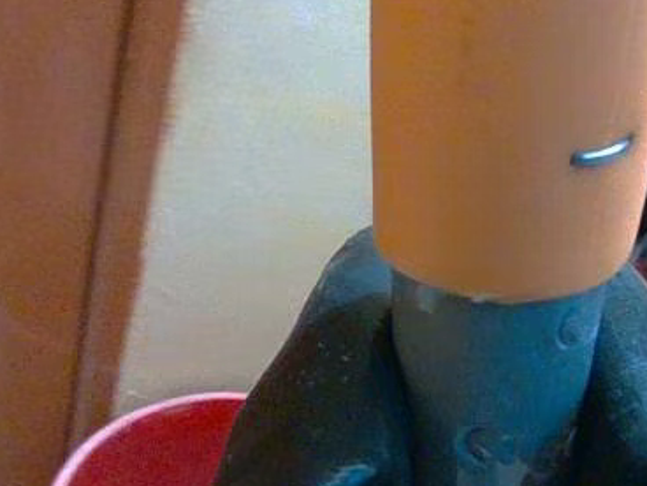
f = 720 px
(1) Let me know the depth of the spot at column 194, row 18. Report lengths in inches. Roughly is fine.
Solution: 22 inches
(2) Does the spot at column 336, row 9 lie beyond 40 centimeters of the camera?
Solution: Yes
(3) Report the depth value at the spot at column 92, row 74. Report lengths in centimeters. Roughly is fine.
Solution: 55 centimeters
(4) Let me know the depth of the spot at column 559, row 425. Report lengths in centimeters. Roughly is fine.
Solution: 6 centimeters
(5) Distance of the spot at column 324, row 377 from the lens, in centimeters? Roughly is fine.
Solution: 7 centimeters
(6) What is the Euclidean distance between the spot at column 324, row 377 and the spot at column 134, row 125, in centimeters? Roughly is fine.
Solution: 55 centimeters
